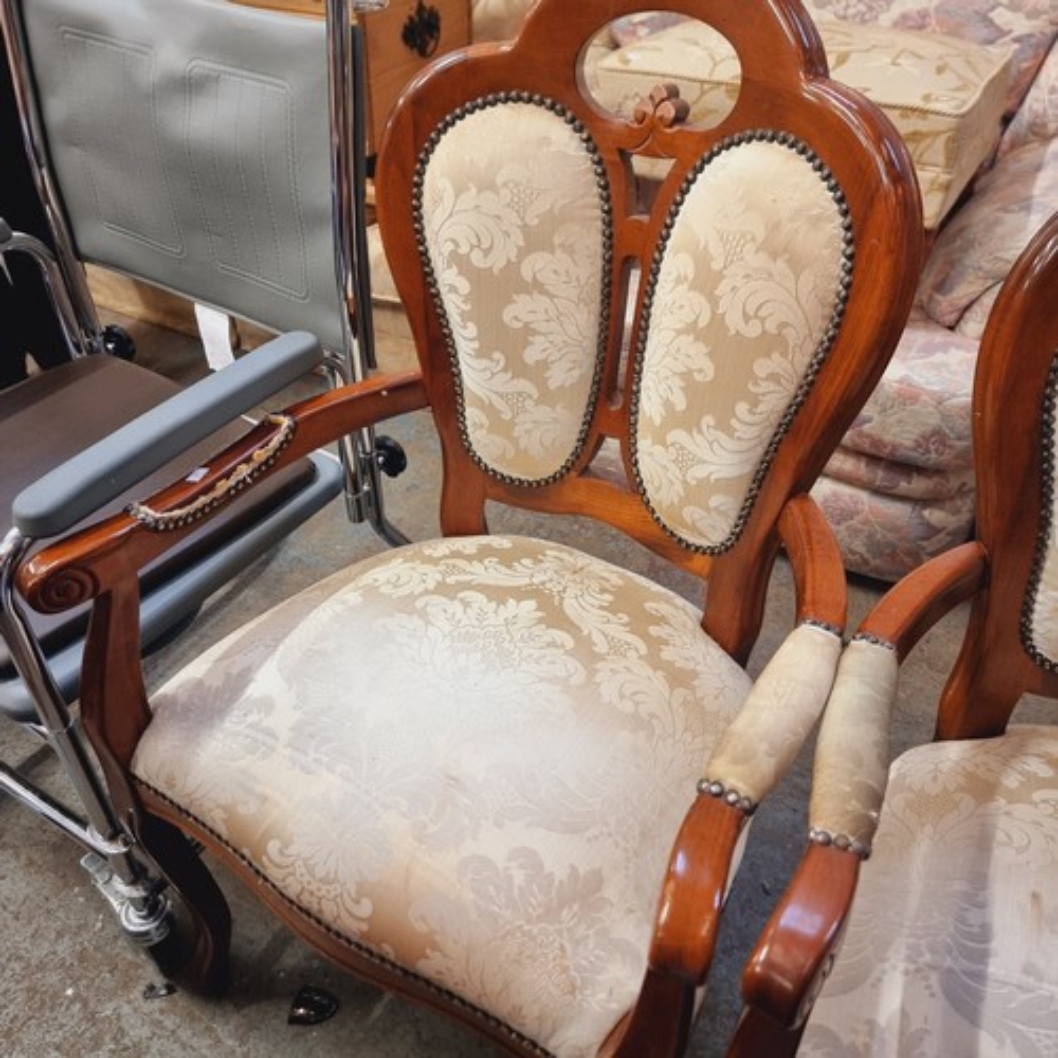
From where the picture was taken, the wheelchair armrest pad at (159,436) is about 1053 mm away.
In the comparison between the beige upholstered box at (864,60) and the chair armrest at (845,798), the closer to the camera is the chair armrest.
The real-world distance between the wheelchair armrest pad at (159,436) and the beige upholstered box at (864,60) is approximately 1111 mm.
The span of the wheelchair armrest pad at (159,436) from edge to edge is 43 mm.
The upholstered seat at (470,764) lies at roughly 1044 mm from the camera.
